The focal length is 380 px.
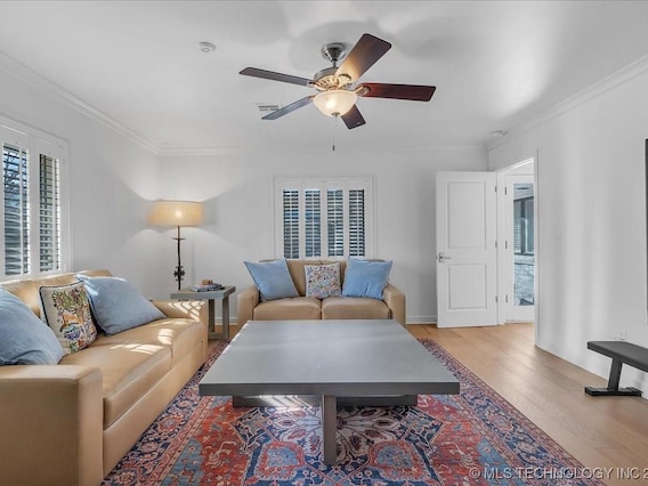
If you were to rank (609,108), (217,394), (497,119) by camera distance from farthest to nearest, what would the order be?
1. (497,119)
2. (609,108)
3. (217,394)

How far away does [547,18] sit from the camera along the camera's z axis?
7.08 ft

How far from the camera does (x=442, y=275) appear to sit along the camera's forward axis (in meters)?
4.83

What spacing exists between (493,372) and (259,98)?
3.12 meters

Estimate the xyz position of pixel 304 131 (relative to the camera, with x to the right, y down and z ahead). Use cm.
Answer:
(-23, -127, 431)

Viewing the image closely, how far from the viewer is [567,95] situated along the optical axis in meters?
3.36

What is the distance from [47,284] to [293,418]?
1.93 meters

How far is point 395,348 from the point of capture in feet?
8.09

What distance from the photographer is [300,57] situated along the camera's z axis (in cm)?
254

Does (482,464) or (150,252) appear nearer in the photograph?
(482,464)

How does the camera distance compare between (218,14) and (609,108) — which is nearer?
(218,14)

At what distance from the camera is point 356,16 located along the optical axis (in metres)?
2.08

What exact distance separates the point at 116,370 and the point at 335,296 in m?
2.74

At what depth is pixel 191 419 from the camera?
7.94ft

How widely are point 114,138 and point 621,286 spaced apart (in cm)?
482

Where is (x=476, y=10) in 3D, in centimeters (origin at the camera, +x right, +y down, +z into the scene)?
(82, -125, 207)

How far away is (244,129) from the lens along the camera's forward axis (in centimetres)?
420

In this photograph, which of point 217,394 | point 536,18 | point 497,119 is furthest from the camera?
point 497,119

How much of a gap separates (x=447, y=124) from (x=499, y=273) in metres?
2.07

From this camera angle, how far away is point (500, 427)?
234 centimetres

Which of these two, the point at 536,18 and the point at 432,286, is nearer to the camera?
the point at 536,18

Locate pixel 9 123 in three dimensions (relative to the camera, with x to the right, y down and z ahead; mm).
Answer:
(-2197, -833, 2571)

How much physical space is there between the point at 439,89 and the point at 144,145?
137 inches
